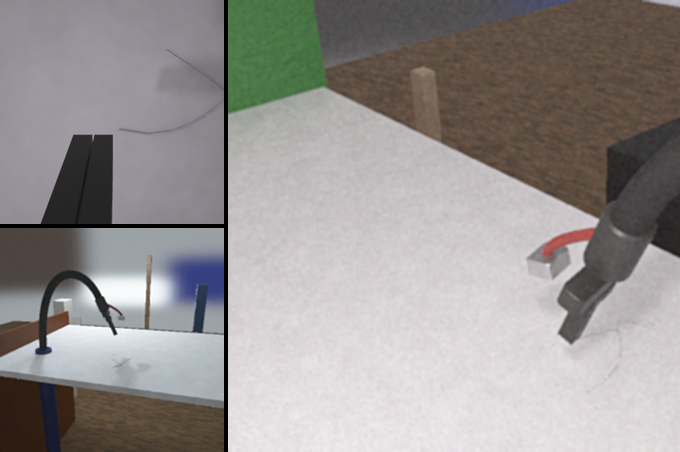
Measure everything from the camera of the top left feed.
Q: What's the z-distance of pixel [123, 78] from the camera? Measure in m. Digits only.
A: 0.179
Q: Pixel [7, 132] is less than 0.07m from camera, true? (yes/no)
A: no
Q: Tell me if pixel [94, 127] is beyond 0.13m from the camera. (yes/no)
A: yes
Q: How far is pixel [68, 5] from pixel [7, 132]? Measure in m. Digits only.
A: 0.153
Q: Distance, pixel [160, 192] to pixel [123, 78]? Measure in m. Digits only.
A: 0.150
Q: Pixel [160, 192] — depth? Measure in m. Digits only.
A: 0.195
Q: the depth at pixel [176, 145]? Measure in m. Digits only.
A: 0.190
Q: Quick one: depth of pixel [102, 47]? Measure in m. Digits only.
A: 0.174
